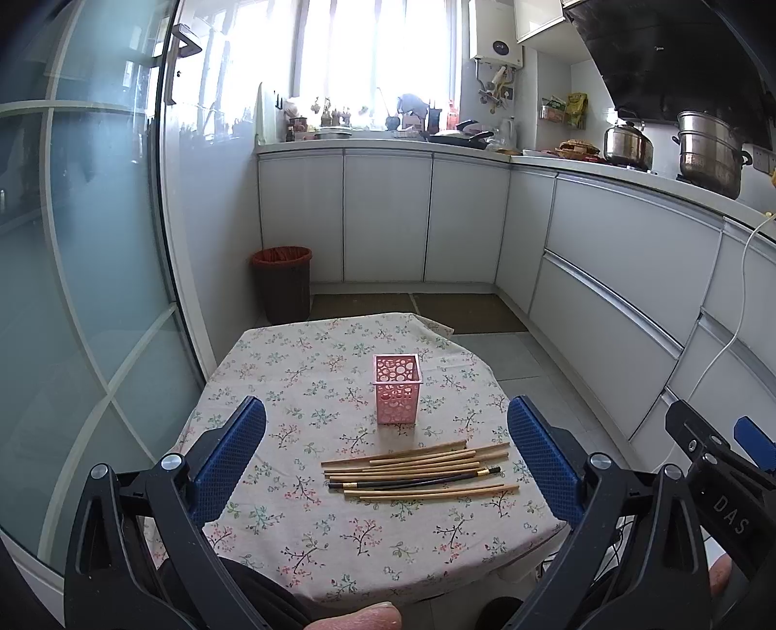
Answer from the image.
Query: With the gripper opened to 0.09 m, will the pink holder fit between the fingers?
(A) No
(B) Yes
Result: B
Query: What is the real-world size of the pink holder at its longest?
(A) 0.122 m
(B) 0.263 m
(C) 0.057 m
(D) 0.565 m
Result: A
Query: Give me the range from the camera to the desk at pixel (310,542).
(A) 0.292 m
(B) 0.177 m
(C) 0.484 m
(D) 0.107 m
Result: A
